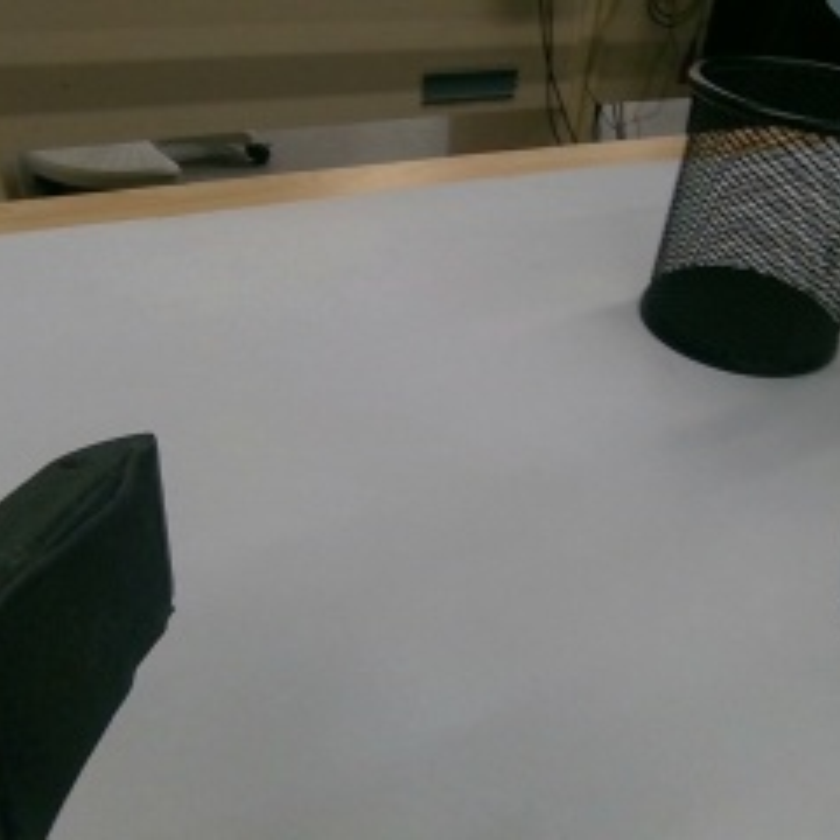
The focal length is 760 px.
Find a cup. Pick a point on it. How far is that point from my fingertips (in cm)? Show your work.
Where the fingertips would meet: pixel (489, 470), depth ≈ 11.4 cm
Cup: pixel (806, 131), depth ≈ 24.3 cm
Forward = object depth − fingertip depth = 24.3 − 11.4 = 12.9 cm
Right of the fingertips ≈ 11.3 cm
Down from the fingertips ≈ -10.0 cm
Straight-line distance = √(forward² + right² + down²) = √(12.9² + 11.3² + (-10.0)²) = 19.9 cm
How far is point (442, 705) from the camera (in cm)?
17.8
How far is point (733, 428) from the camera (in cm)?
26.9
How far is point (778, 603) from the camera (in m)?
0.207
